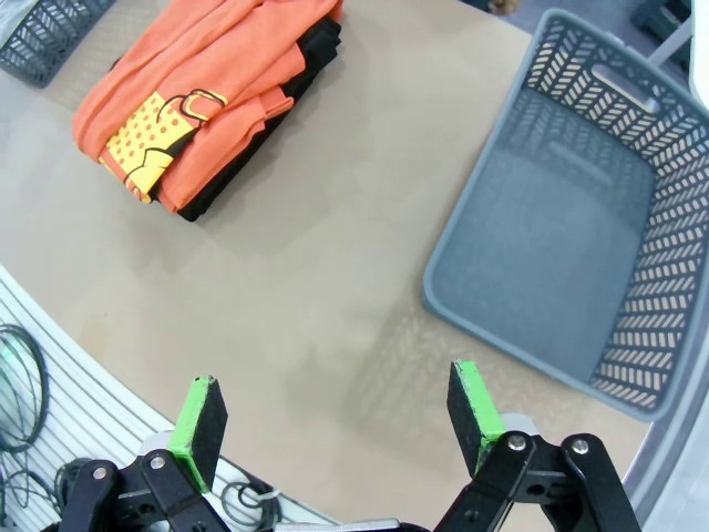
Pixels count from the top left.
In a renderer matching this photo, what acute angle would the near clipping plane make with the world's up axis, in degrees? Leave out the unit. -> 81
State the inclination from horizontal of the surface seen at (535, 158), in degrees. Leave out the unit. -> 0
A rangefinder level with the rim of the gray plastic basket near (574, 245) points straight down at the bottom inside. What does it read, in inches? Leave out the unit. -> 4.8
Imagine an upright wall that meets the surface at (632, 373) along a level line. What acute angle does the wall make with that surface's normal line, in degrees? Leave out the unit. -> 88
